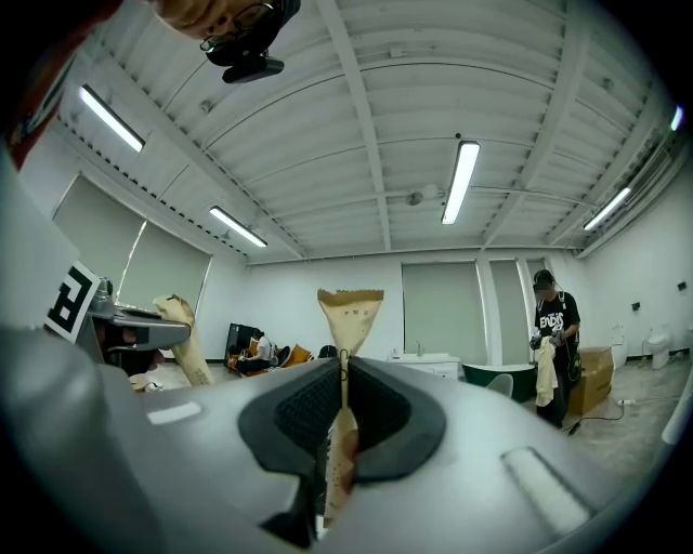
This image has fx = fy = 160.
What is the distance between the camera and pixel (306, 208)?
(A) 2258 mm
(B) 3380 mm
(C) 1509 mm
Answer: (A) 2258 mm
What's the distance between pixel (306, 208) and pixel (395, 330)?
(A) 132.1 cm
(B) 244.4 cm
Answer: (B) 244.4 cm
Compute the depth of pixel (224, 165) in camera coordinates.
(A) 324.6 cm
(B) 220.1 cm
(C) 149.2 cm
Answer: (C) 149.2 cm
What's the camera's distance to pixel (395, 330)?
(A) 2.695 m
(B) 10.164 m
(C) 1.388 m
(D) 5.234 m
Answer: (A) 2.695 m
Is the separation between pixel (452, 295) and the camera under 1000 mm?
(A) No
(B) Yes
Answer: (A) No
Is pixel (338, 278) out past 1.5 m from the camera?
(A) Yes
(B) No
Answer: (A) Yes
